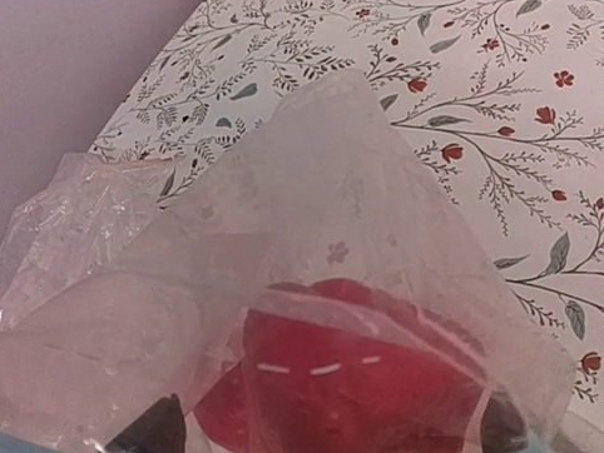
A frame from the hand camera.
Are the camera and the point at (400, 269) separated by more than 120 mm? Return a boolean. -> true
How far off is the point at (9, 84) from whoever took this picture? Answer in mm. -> Looks like 431 mm.
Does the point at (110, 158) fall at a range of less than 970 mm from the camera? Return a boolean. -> true
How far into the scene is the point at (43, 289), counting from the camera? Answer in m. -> Roughly 0.368 m.
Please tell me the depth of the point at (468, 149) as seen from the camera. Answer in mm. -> 274 mm.
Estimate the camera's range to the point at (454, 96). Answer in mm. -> It's 297 mm away.
